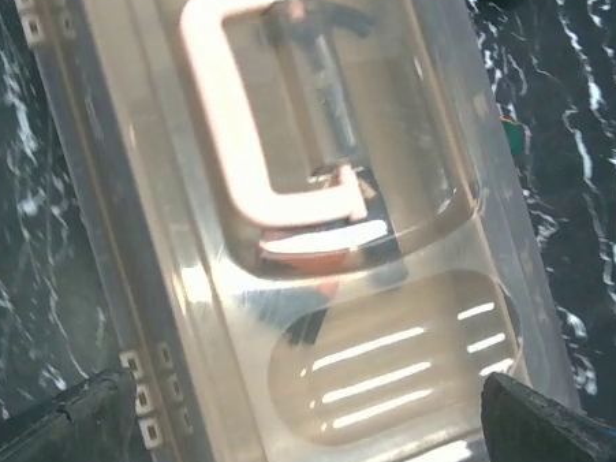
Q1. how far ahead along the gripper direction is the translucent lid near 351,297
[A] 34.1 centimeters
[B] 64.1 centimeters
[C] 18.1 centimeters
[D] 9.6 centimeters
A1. D

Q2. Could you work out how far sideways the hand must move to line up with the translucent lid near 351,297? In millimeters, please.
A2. Right by 19 millimeters

